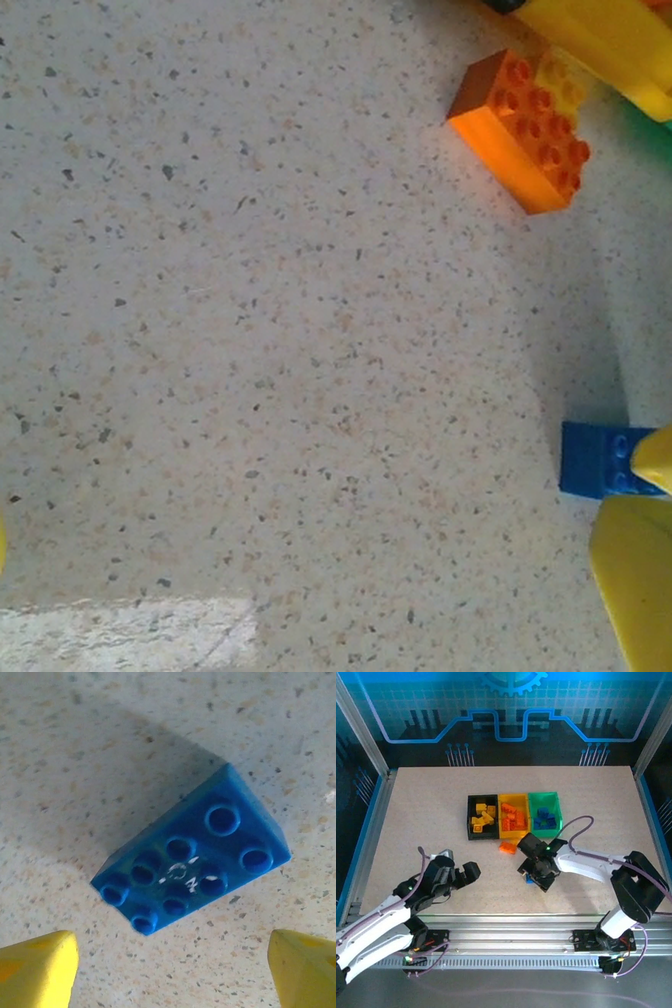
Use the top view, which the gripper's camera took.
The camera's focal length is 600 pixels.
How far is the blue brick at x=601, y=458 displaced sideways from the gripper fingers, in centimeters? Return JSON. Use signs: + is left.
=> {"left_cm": -13.5}
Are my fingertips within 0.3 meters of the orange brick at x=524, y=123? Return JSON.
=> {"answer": true}
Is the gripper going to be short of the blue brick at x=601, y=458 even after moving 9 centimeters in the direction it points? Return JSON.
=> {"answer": true}
